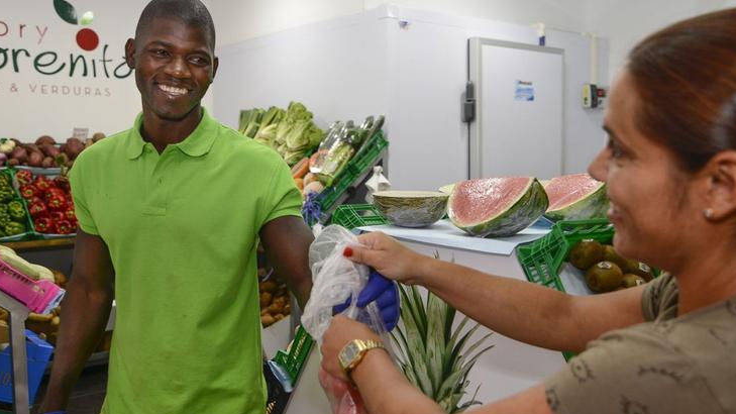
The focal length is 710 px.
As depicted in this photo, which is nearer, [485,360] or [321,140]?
[485,360]

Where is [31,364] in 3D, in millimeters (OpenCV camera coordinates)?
(-1450, 677, 3027)

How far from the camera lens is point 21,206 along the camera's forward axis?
4.96 metres

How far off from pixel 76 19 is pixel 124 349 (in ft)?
17.6

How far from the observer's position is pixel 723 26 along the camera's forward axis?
0.87 metres

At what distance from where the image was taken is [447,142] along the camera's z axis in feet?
17.6

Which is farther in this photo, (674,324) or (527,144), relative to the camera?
(527,144)

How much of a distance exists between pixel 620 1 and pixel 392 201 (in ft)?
16.2

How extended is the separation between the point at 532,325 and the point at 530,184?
3.13 ft

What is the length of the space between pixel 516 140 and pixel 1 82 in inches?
170

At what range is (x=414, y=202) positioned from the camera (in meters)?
2.57

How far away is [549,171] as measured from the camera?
243 inches

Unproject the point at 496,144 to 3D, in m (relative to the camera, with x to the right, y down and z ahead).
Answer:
(1.01, -0.49, 5.60)

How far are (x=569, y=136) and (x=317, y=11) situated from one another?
2.55 metres

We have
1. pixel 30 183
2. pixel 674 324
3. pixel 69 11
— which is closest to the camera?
pixel 674 324

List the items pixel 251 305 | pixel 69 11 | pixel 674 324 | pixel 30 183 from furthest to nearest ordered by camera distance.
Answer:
pixel 69 11, pixel 30 183, pixel 251 305, pixel 674 324

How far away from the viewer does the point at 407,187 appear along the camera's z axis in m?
5.09

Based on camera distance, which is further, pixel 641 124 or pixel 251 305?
pixel 251 305

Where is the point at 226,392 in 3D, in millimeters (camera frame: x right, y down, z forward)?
(-353, 463, 1758)

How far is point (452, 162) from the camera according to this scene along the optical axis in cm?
542

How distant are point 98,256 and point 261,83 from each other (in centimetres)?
450

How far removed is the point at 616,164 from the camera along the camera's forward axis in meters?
0.97

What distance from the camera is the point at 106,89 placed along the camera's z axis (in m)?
6.51
